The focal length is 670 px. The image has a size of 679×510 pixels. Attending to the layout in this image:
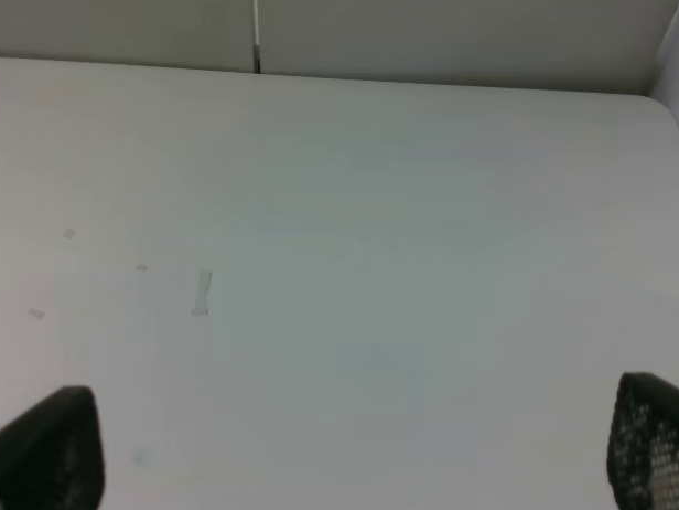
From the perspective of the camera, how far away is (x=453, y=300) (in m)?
0.48

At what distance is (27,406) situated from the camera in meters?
0.40

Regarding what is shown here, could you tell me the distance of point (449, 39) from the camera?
654 mm

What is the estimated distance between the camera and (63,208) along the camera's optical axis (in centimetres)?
51.4

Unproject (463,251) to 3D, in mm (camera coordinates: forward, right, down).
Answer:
(509, 94, -3)

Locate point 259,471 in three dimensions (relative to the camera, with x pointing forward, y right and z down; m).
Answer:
(0.382, -0.045, 0.123)

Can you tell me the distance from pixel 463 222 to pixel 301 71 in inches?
10.18

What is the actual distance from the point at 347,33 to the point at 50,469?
23.65 inches

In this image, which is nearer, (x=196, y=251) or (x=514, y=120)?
(x=196, y=251)

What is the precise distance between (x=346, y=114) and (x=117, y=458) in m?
0.37

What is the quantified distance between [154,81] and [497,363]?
0.42 m

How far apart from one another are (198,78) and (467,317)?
0.37 meters

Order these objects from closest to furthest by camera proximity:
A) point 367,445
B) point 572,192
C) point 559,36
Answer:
point 367,445 < point 572,192 < point 559,36

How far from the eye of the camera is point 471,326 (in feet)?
1.51

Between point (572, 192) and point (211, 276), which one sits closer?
point (211, 276)

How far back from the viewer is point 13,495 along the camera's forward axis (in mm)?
95

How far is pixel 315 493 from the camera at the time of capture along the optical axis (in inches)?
14.79

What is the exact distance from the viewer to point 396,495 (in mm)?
378

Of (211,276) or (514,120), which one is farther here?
(514,120)

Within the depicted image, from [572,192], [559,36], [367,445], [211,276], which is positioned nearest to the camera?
[367,445]

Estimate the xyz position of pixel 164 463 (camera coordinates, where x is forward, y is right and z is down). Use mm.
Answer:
(378, -98, 116)

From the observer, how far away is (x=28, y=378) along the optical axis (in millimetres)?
413

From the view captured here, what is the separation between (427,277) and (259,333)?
5.15 inches
